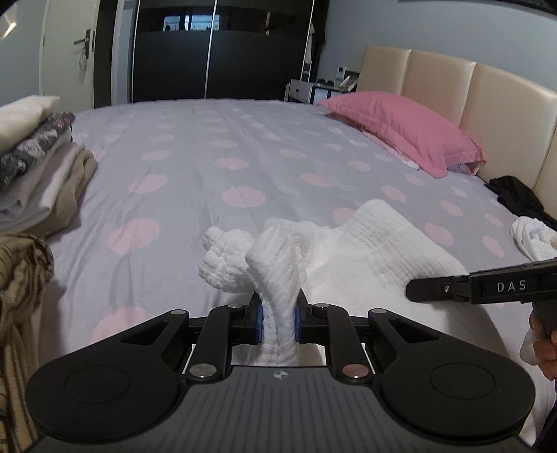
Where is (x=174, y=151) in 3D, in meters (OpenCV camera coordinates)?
(-0.234, -0.179, 0.515)

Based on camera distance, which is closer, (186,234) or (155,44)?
(186,234)

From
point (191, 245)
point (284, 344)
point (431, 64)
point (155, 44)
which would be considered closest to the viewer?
point (284, 344)

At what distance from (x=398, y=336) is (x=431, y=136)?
0.890 metres

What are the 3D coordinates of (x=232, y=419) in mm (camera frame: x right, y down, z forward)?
(-10, 39, 43)

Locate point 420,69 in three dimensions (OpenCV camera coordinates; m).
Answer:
(0.673, -0.788, 0.928)

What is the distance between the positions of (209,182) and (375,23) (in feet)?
5.410

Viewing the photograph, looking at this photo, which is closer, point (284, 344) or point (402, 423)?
point (402, 423)

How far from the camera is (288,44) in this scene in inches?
68.98

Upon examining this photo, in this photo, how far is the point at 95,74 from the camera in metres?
1.327

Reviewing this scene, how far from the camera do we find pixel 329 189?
46.1cm

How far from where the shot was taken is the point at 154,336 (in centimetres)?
7.9

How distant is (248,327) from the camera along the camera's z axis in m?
0.093

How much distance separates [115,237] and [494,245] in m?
0.654

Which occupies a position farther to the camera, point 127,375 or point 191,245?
point 191,245

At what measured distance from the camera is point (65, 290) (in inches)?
7.47

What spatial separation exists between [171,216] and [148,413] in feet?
1.027

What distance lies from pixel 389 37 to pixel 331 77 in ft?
2.189

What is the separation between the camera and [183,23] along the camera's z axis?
1.472m

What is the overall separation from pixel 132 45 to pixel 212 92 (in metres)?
0.868

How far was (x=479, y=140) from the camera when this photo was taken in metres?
0.753

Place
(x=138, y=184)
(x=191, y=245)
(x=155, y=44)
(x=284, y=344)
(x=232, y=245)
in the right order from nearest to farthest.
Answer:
(x=284, y=344) → (x=232, y=245) → (x=191, y=245) → (x=138, y=184) → (x=155, y=44)

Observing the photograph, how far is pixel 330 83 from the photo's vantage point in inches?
64.52
